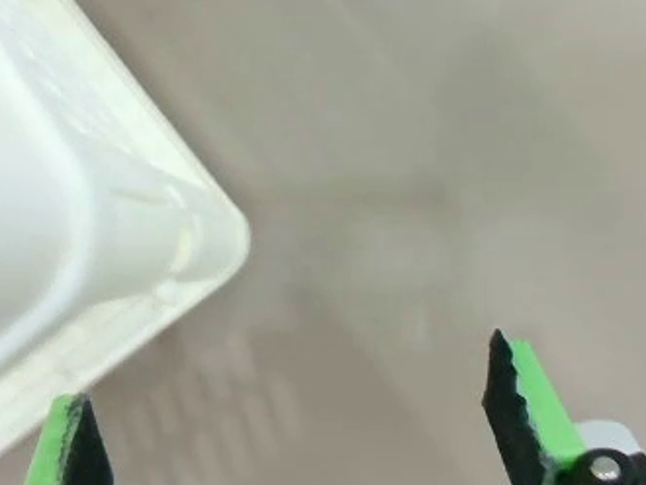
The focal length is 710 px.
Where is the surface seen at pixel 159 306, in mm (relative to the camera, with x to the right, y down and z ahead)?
(-53, 21, 229)

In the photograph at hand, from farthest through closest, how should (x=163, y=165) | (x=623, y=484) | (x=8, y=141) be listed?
1. (x=163, y=165)
2. (x=623, y=484)
3. (x=8, y=141)

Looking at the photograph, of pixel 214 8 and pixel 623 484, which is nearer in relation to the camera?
pixel 623 484

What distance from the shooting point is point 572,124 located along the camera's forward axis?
242mm

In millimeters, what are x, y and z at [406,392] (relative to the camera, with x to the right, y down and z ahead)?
(29, 52, 242)

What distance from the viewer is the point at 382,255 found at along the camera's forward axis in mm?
243

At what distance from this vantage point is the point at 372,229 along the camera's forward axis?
243mm

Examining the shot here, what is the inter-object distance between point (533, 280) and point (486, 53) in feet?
0.27

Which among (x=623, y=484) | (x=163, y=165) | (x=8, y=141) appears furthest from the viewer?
(x=163, y=165)

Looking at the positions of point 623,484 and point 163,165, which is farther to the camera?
point 163,165

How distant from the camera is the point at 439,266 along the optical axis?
242mm

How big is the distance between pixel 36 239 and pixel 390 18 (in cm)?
19.8

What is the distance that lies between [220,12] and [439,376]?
0.15m

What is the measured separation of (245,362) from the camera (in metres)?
0.24

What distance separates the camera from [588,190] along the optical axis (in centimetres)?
24.1

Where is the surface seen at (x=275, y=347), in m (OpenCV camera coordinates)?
(-0.016, 0.036, 0.243)

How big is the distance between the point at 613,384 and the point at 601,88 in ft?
0.35

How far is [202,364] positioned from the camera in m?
0.24

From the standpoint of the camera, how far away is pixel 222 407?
24.3 centimetres

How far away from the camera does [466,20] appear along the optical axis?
0.24m

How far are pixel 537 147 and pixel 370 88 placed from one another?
62 millimetres

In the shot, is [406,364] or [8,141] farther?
[406,364]

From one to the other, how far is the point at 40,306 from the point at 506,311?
190 mm
